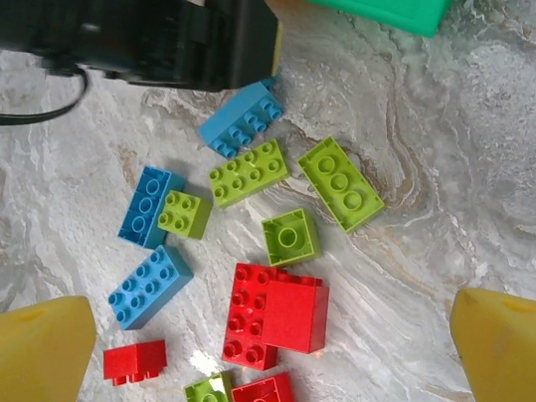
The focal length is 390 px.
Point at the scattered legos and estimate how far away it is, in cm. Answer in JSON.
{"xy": [247, 173], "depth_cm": 30.3}
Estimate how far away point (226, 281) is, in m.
0.29
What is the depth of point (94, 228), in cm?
36.2
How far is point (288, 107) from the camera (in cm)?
31.7
